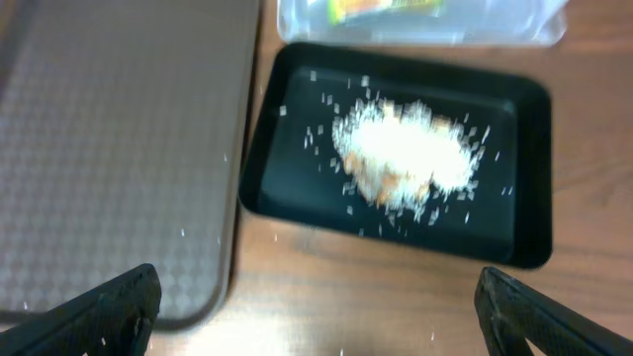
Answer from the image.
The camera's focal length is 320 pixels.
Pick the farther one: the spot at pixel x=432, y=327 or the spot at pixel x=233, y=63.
The spot at pixel x=233, y=63
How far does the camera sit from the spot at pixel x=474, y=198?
Approx. 31.4 cm
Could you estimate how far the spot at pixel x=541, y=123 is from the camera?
Approx. 30.7 cm
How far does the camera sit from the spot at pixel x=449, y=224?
Approx. 30.8 cm
